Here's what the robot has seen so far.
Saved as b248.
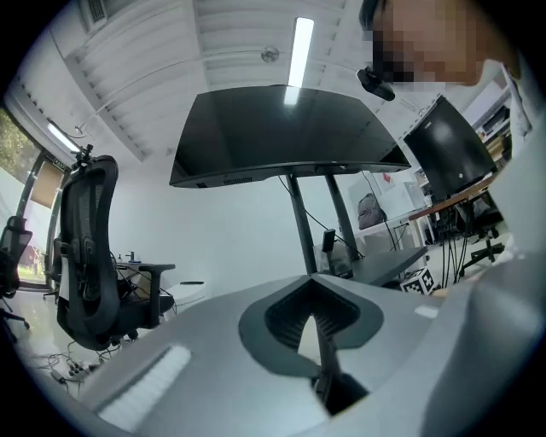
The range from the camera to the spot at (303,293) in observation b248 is 8.4 cm.
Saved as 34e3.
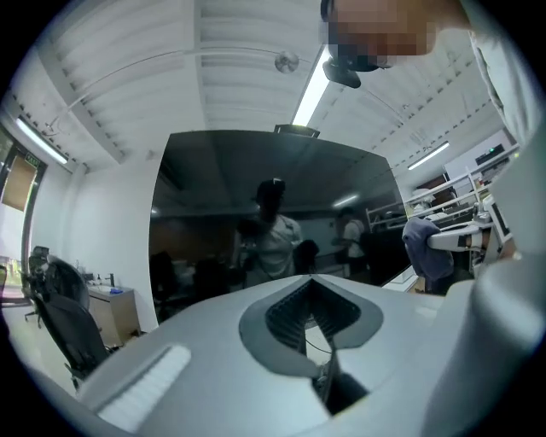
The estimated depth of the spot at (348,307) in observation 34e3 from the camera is 5.9 cm.
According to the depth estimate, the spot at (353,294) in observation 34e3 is 6.2 cm from the camera.
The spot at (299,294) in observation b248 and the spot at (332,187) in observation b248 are 57.0 cm apart.
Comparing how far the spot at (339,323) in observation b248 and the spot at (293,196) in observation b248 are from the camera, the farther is the spot at (293,196) in observation b248.
